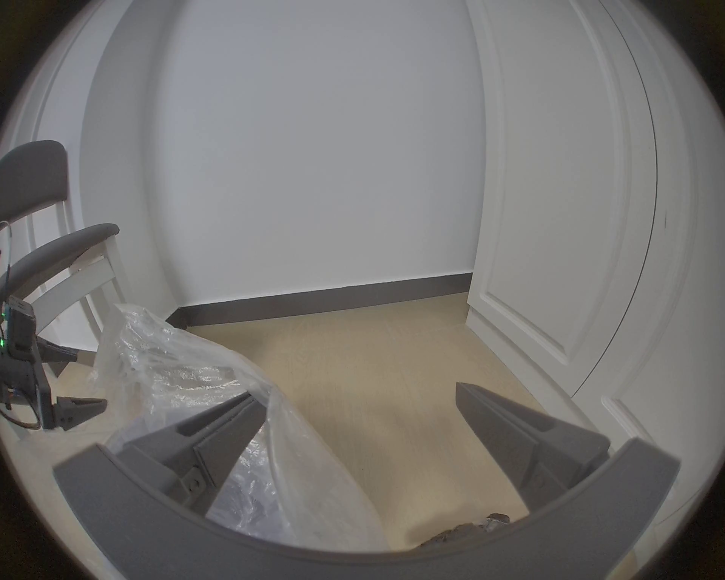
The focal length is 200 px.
Q1. is pixel <243, 265> nearer to camera compared to pixel <489, 289>
A1. no

Q2. Distance from camera to pixel <485, 298>: does it exceed 33 in?
A2. no

Q3. What depth would a depth sensor at the camera report for pixel <414, 446>?
A3. From the viewpoint of this photo, pixel <414, 446> is 11.6 in away.

Q4. What distance separates pixel <281, 360> from the camera?
A4. Pixel <281, 360> appears at a camera distance of 20.1 in.

